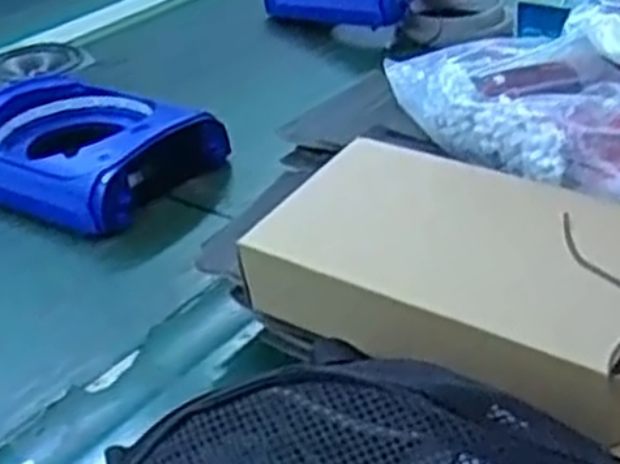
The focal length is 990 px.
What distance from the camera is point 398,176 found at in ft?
1.947

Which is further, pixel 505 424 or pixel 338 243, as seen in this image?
pixel 338 243

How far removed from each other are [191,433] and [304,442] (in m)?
0.053

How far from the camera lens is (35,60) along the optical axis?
0.983m

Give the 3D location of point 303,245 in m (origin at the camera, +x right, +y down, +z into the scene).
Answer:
(-0.004, 0.008, 0.558)

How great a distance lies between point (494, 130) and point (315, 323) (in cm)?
15.8

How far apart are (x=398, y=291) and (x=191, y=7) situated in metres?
0.722

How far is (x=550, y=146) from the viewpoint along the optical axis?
0.563 meters

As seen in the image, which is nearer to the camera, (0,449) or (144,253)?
(0,449)

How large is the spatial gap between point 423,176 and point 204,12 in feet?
2.077

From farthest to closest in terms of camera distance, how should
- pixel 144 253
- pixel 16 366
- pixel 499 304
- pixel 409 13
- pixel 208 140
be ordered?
pixel 409 13
pixel 208 140
pixel 144 253
pixel 16 366
pixel 499 304

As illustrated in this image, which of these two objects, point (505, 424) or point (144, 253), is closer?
point (505, 424)

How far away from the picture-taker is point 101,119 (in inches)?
35.15

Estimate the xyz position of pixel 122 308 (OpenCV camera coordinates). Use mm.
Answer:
(-133, 54, 704)

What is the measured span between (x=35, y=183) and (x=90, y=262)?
0.084 meters

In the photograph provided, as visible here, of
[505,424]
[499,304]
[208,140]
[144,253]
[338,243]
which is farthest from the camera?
[208,140]

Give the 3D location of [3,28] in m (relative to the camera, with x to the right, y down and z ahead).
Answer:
(-0.348, -0.232, 1.145)

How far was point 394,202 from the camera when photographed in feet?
1.884

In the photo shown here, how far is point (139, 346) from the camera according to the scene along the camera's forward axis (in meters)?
0.653

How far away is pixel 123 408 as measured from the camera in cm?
60.0

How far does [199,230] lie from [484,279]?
322mm

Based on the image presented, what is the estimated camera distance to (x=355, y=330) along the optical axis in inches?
21.97

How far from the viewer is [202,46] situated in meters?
1.135
